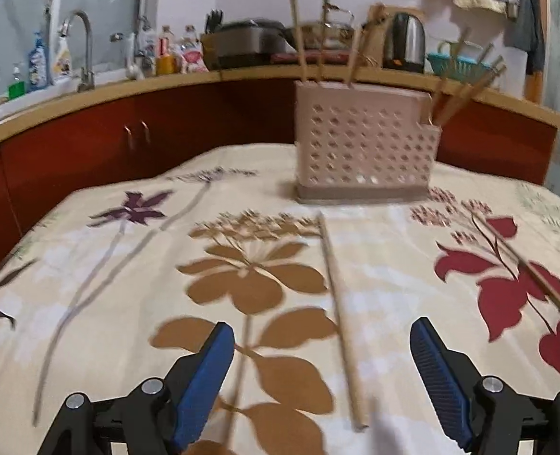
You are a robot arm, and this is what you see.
Could you work out the distance between the cream floral cloth near (x=127, y=312) and the red-fronted kitchen counter near (x=151, y=86)? Roughly is fine.

75 centimetres

The pink perforated utensil holder near (x=367, y=153) closer than 60 centimetres to the lens? Return a boolean.

true

Going by depth from the camera, is the cream floral cloth near (x=127, y=312) the nearer one relative to the red-fronted kitchen counter near (x=151, y=86)? Return a boolean.

true

